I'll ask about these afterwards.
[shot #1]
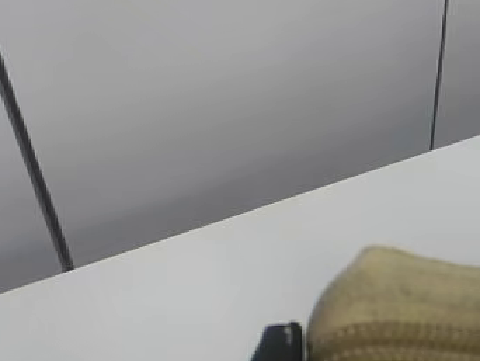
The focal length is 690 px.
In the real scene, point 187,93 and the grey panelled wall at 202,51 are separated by 3.6cm, point to point.
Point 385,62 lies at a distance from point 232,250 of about 22.8cm.
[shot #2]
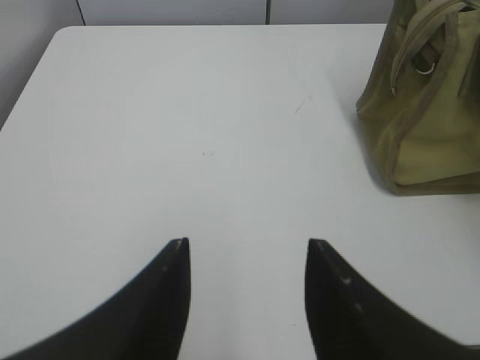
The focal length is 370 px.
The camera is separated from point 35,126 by 48.7cm.
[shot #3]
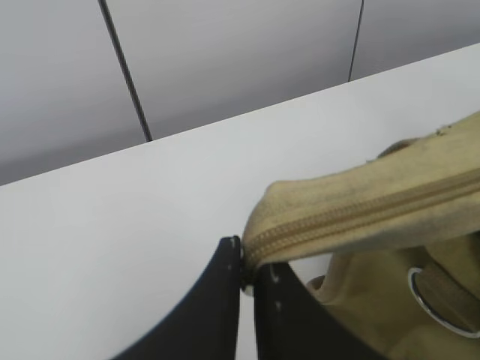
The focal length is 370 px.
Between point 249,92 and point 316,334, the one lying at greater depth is point 249,92.
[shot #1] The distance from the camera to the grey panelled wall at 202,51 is 52.0cm.
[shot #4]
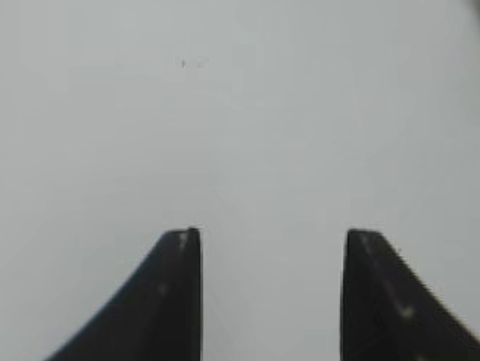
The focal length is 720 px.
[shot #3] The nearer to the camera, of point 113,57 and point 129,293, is point 129,293.
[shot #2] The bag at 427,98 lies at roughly 33.9cm from the camera.
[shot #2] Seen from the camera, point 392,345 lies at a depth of 6.5cm.
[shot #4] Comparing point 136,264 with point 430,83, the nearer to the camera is point 136,264.
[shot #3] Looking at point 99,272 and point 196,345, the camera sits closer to point 196,345.
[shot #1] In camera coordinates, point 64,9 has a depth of 46.5cm.
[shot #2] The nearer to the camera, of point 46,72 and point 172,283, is point 172,283.
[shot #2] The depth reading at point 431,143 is 37.8cm.
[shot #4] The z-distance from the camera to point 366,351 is 10.1cm.
